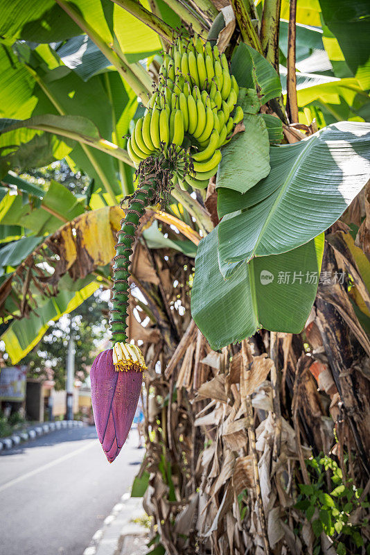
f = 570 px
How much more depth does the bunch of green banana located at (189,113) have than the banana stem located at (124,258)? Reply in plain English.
The bunch of green banana located at (189,113) is more remote from the camera than the banana stem located at (124,258) by 1.2 feet.

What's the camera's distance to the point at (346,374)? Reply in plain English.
The point at (346,374) sits 9.2 feet from the camera.

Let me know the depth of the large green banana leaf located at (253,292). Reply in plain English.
The distance between the camera and the large green banana leaf located at (253,292) comes out to 7.2 feet.

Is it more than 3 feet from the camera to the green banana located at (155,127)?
Yes.

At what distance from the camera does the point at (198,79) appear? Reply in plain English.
Seen from the camera, the point at (198,79) lies at a depth of 7.6 feet.

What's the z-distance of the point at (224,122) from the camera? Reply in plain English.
From the look of it, the point at (224,122) is 7.5 feet from the camera.

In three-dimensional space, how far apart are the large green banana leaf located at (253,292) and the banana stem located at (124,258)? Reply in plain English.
The straight-line distance between the large green banana leaf located at (253,292) and the banana stem located at (124,258) is 2.0 feet.

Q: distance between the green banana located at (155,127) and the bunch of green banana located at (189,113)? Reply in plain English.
The distance from the green banana located at (155,127) to the bunch of green banana located at (189,113) is 0.5 feet.

